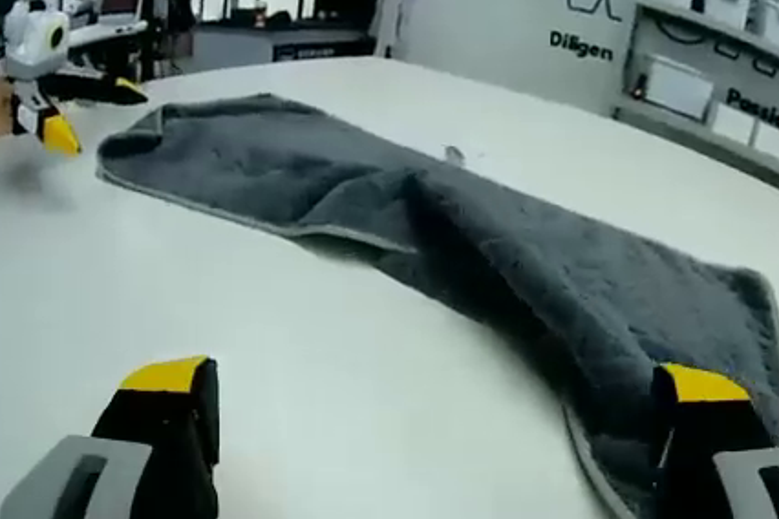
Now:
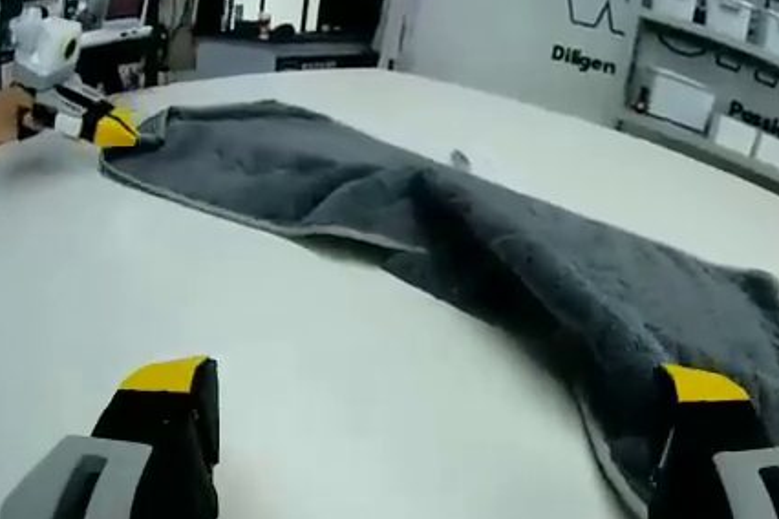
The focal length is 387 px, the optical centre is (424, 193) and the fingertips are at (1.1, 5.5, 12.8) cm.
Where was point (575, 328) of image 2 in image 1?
[559, 333]
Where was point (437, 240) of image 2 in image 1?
[429, 241]
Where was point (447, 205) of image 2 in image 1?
[437, 208]
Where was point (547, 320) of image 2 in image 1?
[534, 324]
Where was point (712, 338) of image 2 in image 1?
[697, 339]
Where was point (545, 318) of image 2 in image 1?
[533, 322]
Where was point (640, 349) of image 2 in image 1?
[620, 354]
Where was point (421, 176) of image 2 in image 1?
[413, 177]
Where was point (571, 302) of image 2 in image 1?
[556, 307]
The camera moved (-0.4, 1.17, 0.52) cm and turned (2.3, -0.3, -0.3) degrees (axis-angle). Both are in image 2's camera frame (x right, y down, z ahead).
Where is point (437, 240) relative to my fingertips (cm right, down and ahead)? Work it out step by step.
In image 1: (429, 241)
Lens distortion: small
With the camera's turn undone = (429, 241) rotated by (-2.3, 0.3, 0.3) degrees = (431, 257)
Shift in y = 257 - 240 = 17 px
Pixels from centre = 257 - 193 = 64 px
Depth = (focal length * move down - pixels from centre * move ahead) / shift = (387 * 1.17 - 64 * 0.52) / 17 = (452.79 - 33.28) / 17 = 419.51 / 17 = 24.7 cm
Right of the camera = (x - centre x) * depth / focal length = (437 - 424) * 24.7 / 387 = 0.8 cm
Down from the camera = (y - centre y) * depth / focal length = (240 - 193) * 24.7 / 387 = 3.0 cm
From the fingertips = (right, down, depth) - fingertips = (0.8, 3.0, 24.7) - (1.1, 5.5, 12.8) = (-0.3, -2.5, 11.9) cm
Between the fingers? no
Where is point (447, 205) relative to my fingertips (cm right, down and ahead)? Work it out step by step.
In image 1: (437, 208)
Lens distortion: small
With the camera's turn undone = (437, 208) rotated by (-2.3, 0.3, 0.3) degrees = (439, 224)
Shift in y = 224 - 205 = 19 px
Pixels from centre = 224 - 193 = 31 px
Depth = (focal length * move down - pixels from centre * move ahead) / shift = (387 * 1.17 - 31 * 0.52) / 19 = (452.79 - 16.12) / 19 = 436.67 / 19 = 23.0 cm
Right of the camera = (x - centre x) * depth / focal length = (447 - 424) * 23.0 / 387 = 1.4 cm
Down from the camera = (y - centre y) * depth / focal length = (205 - 193) * 23.0 / 387 = 0.7 cm
From the fingertips = (right, down, depth) - fingertips = (1.4, 0.7, 23.0) - (1.1, 5.5, 12.8) = (0.3, -4.8, 10.2) cm
Between the fingers? no
